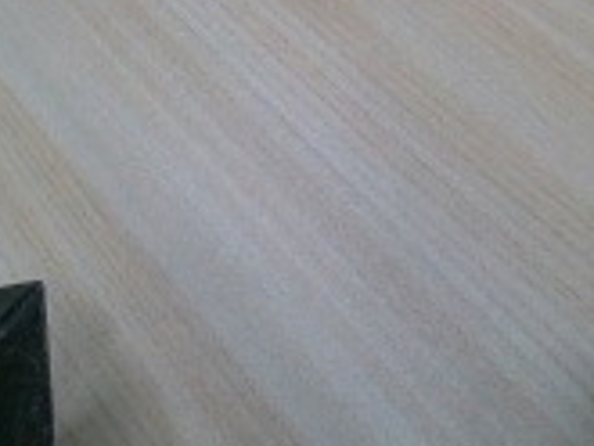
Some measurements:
From the camera's viewpoint, is point (x=34, y=339) closer in than point (x=505, y=77)?
Yes
From the camera's viewpoint, is point (x=264, y=246) closer in than point (x=95, y=37)?
Yes
I want to know how far point (x=235, y=318) is from the camera. (Unit: centimetres)
11.0 cm
